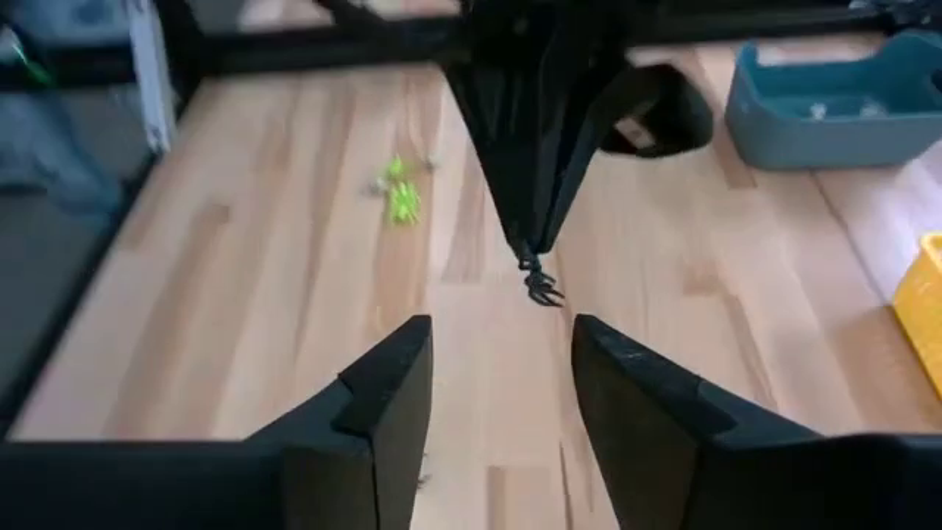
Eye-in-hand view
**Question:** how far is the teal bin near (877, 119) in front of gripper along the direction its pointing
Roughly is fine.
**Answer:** approximately 10 inches

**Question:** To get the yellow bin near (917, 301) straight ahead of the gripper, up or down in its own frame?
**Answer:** down

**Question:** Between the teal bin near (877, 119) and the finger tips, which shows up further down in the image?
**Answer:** the finger tips

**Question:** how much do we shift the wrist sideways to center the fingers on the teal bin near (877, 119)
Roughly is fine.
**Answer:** 11 inches to the right

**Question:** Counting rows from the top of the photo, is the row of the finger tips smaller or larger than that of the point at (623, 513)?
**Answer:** smaller

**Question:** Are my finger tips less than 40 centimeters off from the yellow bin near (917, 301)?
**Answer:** yes

